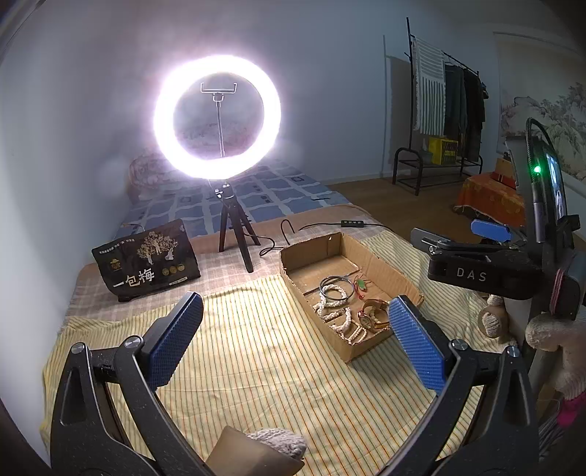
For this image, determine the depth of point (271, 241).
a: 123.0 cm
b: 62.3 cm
b

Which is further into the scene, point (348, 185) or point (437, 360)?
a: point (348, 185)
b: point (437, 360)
a

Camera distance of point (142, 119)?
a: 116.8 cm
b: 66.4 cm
a

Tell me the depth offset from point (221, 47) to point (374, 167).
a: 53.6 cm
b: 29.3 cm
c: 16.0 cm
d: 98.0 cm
d

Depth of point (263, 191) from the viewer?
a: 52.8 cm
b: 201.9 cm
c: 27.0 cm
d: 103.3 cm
d

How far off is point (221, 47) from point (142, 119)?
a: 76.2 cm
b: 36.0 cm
a

